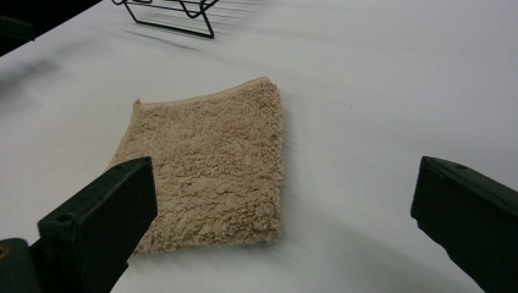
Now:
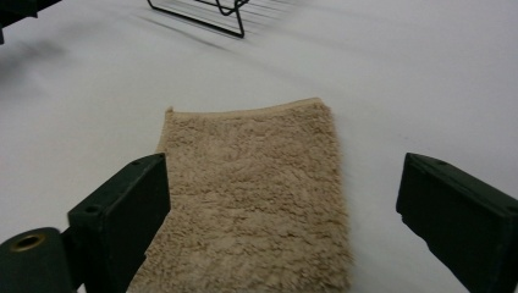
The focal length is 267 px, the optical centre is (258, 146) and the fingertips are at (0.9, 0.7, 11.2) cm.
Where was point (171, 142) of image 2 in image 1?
[137, 128]
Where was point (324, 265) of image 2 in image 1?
[250, 212]
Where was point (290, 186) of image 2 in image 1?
[234, 154]
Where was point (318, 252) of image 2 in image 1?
[246, 202]
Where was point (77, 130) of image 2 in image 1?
[63, 130]
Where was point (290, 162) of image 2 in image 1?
[236, 134]
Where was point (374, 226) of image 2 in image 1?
[314, 184]
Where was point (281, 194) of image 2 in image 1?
[225, 161]
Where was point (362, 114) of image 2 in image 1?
[311, 90]
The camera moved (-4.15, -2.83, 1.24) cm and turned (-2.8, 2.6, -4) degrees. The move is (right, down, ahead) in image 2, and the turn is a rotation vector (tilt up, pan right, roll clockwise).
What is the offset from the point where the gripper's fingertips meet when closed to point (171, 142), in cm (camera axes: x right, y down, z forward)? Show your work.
In image 1: (137, 128)
Lens distortion: small
With the camera's turn undone = (137, 128) rotated by (2.8, -2.6, 4) degrees = (123, 105)
Shift in x = 123 - 171 = -48 px
Pixels from centre = 123 - 258 = -135 px
Depth = (focal length × move right - pixels from centre × move ahead) / shift = (267 × (-4.15) - (-135) × 1.24) / (-48) = (-1108.05 - (-167.4)) / (-48) = -940.65 / (-48) = 19.6 cm
Right of the camera = (x - centre x) × depth / focal length = (171 - 258) × 19.6 / 267 = -6.4 cm
Down from the camera = (y - centre y) × depth / focal length = (142 - 146) × 19.6 / 267 = -0.3 cm
From the fingertips = (right, down, depth) - fingertips = (-6.4, -0.3, 19.6) - (0.9, 0.7, 11.2) = (-7.3, -1.0, 8.4) cm
Is that point where the fingertips would close? no
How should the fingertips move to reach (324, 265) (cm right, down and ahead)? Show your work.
In image 1: (250, 212)
Lens distortion: small
With the camera's turn undone = (250, 212) rotated by (2.8, -2.6, 4) degrees = (234, 197)
Shift in x = 234 - 324 = -90 px
Pixels from centre = 234 - 258 = -24 px
Depth = (focal length × move right - pixels from centre × move ahead) / shift = (267 × (-4.15) - (-24) × 1.24) / (-90) = (-1108.05 - (-29.76)) / (-90) = -1078.29 / (-90) = 12.0 cm
Right of the camera = (x - centre x) × depth / focal length = (324 - 258) × 12.0 / 267 = 3.0 cm
Down from the camera = (y - centre y) × depth / focal length = (265 - 146) × 12.0 / 267 = 5.3 cm
From the fingertips = (right, down, depth) - fingertips = (3.0, 5.3, 12.0) - (0.9, 0.7, 11.2) = (2.1, 4.6, 0.8) cm
Is that point where the fingertips would close? no
